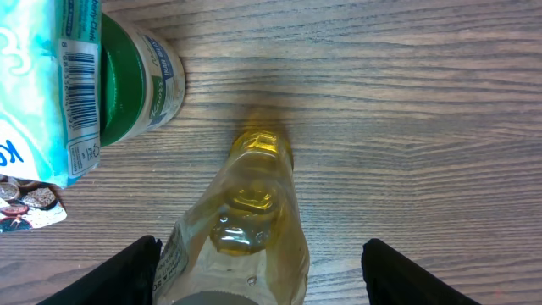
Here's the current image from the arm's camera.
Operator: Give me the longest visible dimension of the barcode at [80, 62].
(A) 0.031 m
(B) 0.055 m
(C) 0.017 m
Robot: (A) 0.031 m
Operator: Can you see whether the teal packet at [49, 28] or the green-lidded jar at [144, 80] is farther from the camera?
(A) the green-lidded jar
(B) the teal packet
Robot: (A) the green-lidded jar
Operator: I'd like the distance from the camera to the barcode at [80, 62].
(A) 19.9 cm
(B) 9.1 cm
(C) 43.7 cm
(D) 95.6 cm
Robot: (B) 9.1 cm
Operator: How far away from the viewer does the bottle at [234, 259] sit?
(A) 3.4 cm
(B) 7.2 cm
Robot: (B) 7.2 cm
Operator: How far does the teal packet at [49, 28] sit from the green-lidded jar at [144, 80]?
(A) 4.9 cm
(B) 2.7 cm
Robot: (A) 4.9 cm
